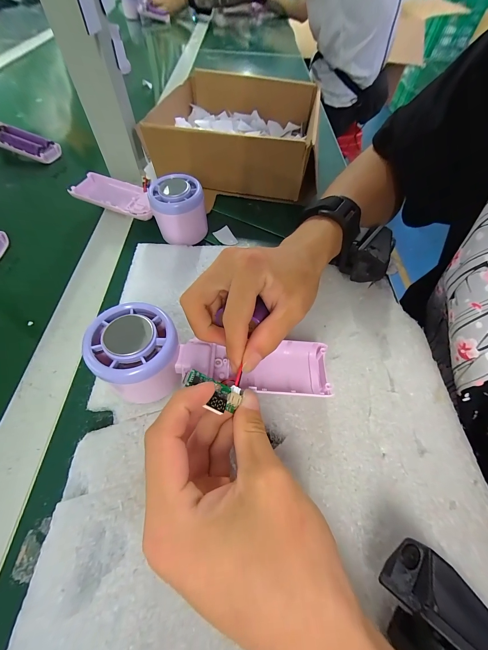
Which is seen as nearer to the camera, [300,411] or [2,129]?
[300,411]

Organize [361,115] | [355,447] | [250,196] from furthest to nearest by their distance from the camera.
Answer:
[361,115], [250,196], [355,447]

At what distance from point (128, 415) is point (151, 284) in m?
0.125

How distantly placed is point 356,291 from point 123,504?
0.854ft

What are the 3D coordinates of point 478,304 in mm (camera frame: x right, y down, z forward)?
(167, -15, 181)

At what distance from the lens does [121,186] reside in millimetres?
312

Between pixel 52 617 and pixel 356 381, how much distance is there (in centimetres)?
23.1

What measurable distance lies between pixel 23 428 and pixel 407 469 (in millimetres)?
277

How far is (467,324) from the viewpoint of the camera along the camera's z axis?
0.188m

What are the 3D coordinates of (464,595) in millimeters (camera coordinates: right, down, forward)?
(103, 126, 119)

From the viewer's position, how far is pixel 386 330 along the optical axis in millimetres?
234

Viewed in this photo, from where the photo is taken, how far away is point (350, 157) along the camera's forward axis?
1146 millimetres

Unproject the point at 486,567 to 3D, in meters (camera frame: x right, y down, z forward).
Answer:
(0.143, 0.143, 0.151)

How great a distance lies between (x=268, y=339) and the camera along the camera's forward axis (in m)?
0.174

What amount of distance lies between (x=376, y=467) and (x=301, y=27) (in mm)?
1547

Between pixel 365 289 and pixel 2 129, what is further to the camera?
pixel 2 129

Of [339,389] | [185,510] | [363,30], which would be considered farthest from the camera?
[363,30]

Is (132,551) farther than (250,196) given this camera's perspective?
No

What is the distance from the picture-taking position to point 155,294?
246 mm

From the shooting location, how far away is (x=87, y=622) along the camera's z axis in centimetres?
13.3

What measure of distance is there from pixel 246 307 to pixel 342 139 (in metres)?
1.252

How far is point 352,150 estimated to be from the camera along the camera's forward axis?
1131 mm

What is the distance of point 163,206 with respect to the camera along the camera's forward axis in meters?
0.254
